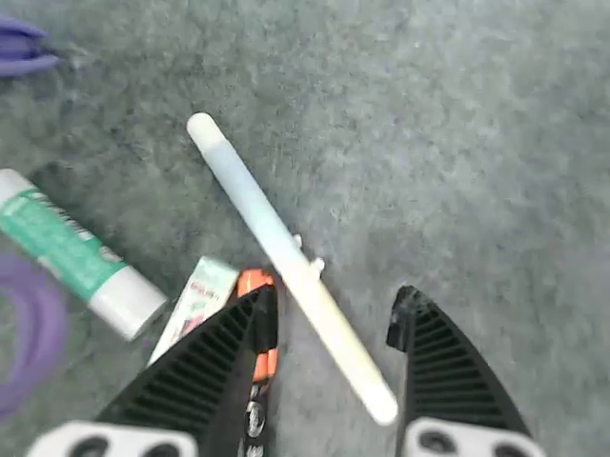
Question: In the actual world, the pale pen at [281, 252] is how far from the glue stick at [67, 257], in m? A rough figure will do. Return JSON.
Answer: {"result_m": 0.08}

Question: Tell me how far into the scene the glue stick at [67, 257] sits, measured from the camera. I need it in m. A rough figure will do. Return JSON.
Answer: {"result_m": 0.16}

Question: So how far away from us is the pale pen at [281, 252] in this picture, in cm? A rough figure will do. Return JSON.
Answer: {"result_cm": 17}

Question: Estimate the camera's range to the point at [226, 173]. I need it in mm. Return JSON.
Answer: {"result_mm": 175}

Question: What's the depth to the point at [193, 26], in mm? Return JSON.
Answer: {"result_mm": 188}

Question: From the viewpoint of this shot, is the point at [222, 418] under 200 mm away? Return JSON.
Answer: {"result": true}

